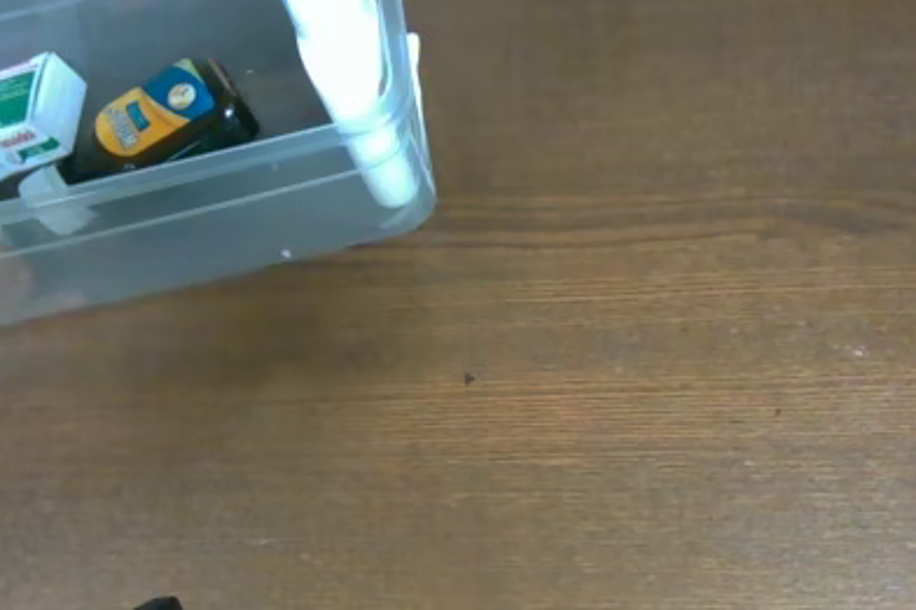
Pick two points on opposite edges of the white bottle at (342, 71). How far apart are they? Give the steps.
Physical size ≈ 2.9 cm
Opposite edges: (313, 83), (385, 56)
Apparent size = sqrt((385 - 313)^2 + (83 - 56)^2) = 77 px
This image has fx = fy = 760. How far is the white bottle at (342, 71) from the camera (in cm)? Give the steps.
Depth = focal length * physical size / apparent size = 760 * 2.9 / 77 = 28.6 cm
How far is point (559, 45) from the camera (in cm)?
39.9
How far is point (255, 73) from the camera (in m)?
0.403
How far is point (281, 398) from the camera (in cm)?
35.6
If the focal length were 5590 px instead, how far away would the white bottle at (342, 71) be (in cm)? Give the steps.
Depth = focal length * physical size / apparent size = 5590 * 2.9 / 77 = 210.5 cm
